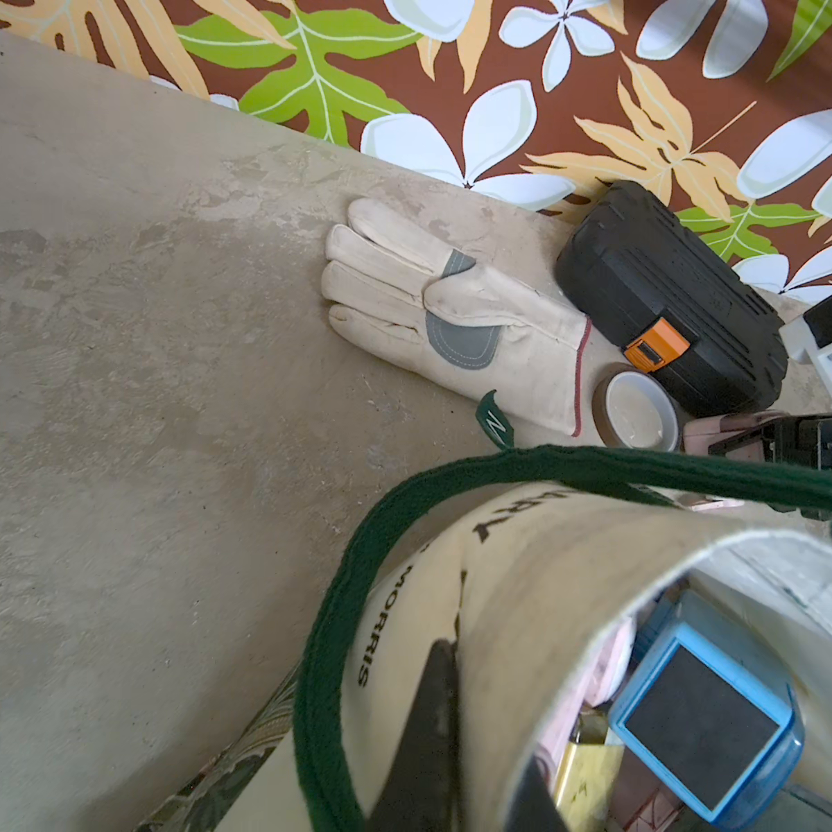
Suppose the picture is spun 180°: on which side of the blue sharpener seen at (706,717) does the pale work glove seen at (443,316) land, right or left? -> right
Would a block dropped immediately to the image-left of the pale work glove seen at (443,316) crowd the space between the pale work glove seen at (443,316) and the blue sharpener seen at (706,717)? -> no
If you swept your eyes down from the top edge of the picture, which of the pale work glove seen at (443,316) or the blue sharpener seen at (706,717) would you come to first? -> the pale work glove
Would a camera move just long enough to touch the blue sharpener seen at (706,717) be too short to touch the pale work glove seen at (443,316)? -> yes
